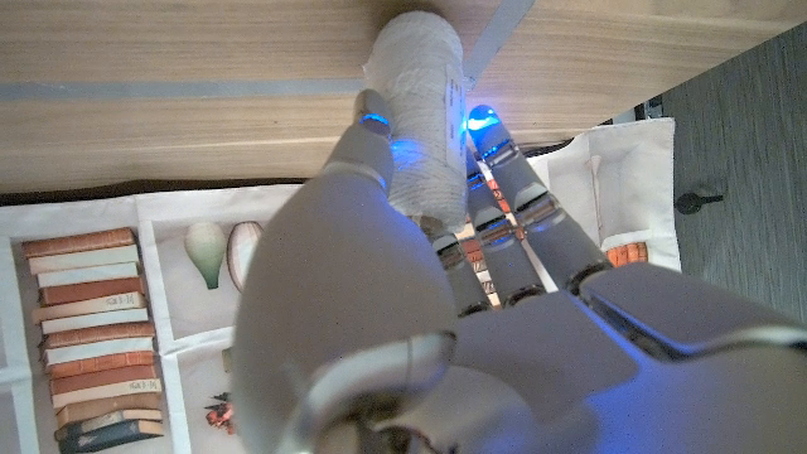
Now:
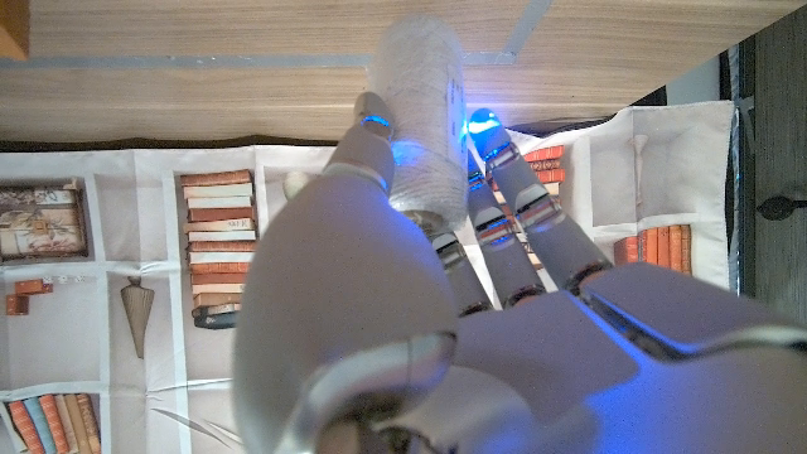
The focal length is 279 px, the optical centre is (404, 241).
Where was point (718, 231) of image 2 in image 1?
[670, 247]
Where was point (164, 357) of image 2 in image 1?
out of view
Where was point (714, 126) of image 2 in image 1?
[658, 143]
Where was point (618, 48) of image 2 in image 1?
[593, 72]
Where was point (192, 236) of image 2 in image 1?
[48, 326]
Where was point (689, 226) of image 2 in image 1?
[644, 243]
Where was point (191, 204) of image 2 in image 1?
[43, 282]
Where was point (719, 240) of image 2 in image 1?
[672, 255]
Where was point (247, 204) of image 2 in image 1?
[133, 274]
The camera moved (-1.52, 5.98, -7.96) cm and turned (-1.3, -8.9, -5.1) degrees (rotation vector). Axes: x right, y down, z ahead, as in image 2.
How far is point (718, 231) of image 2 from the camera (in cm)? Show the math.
Match in image 1: (670, 247)
Lens distortion: small
With the camera's turn undone = (670, 247) rotated by (1.3, 8.9, 5.1) degrees = (766, 271)
Parallax in x = 766 - 718 = 48 px
Pixels from centre = 766 - 404 = 362 px
Depth = (focal length * move right - pixels from centre * move ahead) / parallax = (279 * (-1.52) - 362 * (-7.96)) / 48 = (-424.08 - (-2881.52)) / 48 = 2457.44 / 48 = 51.2 cm
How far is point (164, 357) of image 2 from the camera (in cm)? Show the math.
Match in image 1: out of view, so can't triangulate
Depth by eye ≈ 49.9 cm
